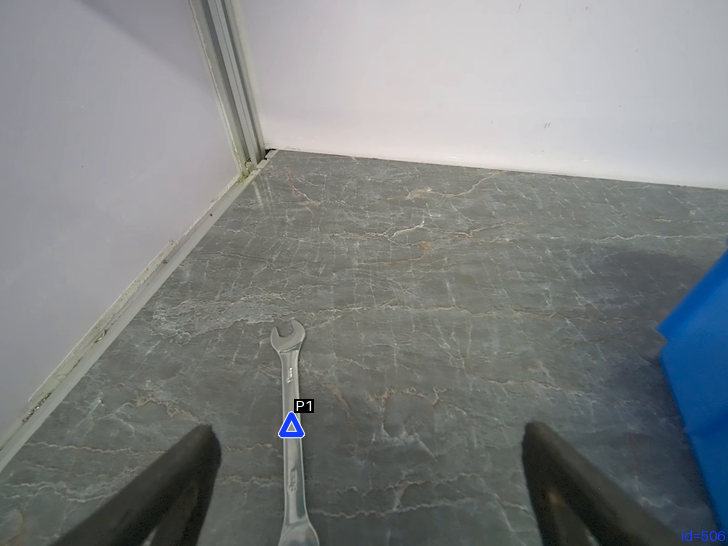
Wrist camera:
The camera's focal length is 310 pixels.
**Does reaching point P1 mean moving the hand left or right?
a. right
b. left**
b.

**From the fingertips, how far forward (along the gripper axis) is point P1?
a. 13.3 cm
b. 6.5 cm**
b.

